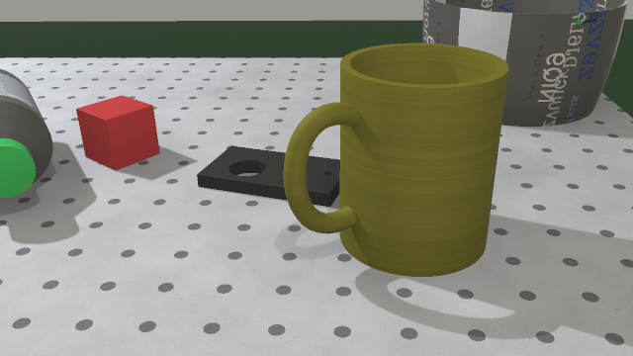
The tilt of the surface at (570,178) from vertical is 90°.
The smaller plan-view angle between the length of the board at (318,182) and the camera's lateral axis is 19°.
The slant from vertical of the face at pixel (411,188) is 0°.
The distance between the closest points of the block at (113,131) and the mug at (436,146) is 6.2 in.
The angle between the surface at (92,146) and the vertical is 0°.
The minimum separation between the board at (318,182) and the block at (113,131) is 2.0 in.
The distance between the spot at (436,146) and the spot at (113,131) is 8.8 in.
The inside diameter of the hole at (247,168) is 0.9 in.
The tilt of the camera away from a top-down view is 64°.
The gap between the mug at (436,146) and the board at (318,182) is 0.6 in.
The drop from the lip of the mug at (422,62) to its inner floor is 3.5 in.
